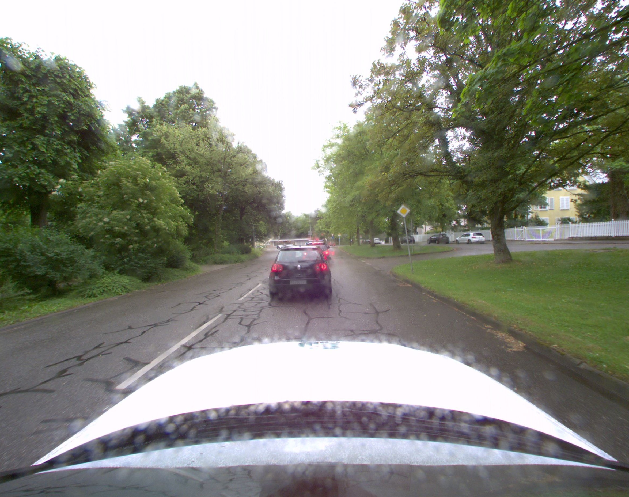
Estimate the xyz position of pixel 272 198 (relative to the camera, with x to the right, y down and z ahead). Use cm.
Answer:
(-473, -559, 2906)

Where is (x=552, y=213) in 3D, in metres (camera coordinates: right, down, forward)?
(36.60, -5.41, 39.82)

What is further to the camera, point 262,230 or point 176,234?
point 262,230

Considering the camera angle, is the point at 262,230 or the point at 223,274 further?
the point at 262,230

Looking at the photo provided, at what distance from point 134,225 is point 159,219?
3.56 feet

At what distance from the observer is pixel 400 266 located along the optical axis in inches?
529

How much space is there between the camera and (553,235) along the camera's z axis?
2684cm

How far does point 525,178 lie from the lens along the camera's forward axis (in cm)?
972

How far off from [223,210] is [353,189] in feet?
45.0

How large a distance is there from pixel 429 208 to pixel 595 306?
18934 mm

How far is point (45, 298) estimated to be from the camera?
28.9 ft

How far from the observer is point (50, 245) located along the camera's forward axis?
9140mm

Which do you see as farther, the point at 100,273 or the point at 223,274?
the point at 223,274

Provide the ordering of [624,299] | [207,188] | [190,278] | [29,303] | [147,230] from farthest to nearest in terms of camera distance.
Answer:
[207,188] > [190,278] > [147,230] > [29,303] > [624,299]

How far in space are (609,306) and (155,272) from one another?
48.1ft

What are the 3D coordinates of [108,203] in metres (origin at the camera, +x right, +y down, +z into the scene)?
(-8.70, -1.87, 10.90)

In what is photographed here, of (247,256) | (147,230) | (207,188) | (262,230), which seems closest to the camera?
(147,230)

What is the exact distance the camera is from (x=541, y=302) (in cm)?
547

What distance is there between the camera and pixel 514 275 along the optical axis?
28.0 feet

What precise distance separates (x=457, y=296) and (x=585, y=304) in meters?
2.21

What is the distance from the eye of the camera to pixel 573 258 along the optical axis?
10625 millimetres

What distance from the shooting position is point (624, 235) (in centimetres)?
2039

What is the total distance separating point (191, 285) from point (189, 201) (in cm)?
1456
